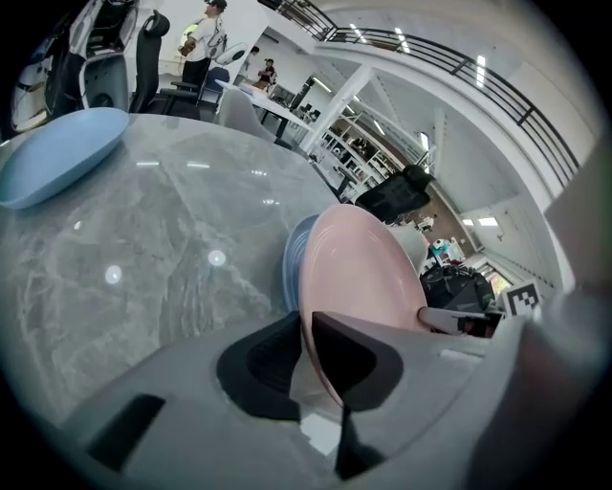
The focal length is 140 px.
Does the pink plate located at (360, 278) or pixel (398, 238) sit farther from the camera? Pixel (398, 238).
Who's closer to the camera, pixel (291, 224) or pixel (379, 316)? Pixel (379, 316).
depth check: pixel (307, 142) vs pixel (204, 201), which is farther Pixel (307, 142).
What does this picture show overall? A fisheye view from a gripper shows its black fingers at a pink plate by a grey marbled table, with a blue plate on the left and an office-like room with people behind.
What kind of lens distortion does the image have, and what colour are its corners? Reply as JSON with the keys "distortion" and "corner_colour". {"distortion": "fisheye", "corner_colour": "black"}
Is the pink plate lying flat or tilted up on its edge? The pink plate is tilted up on its edge.
